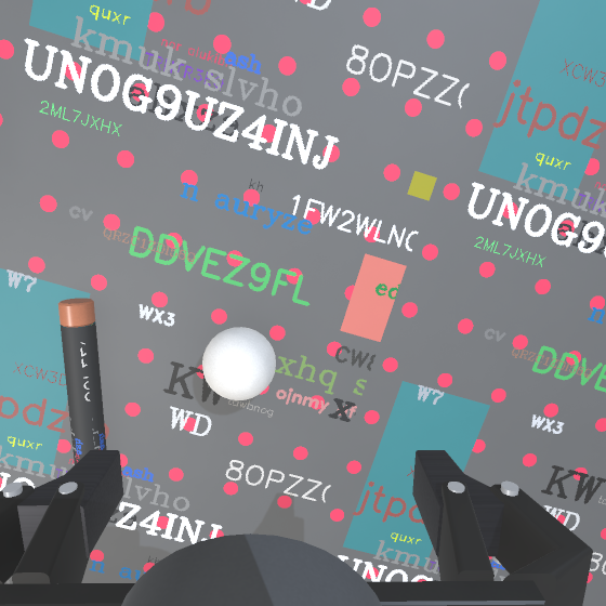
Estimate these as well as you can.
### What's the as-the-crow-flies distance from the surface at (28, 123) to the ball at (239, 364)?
16.9 cm

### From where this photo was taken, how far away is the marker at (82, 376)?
25.9 cm

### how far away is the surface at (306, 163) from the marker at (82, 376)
17.0 cm

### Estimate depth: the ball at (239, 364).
23.7 cm

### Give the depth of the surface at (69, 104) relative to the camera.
24.6 cm

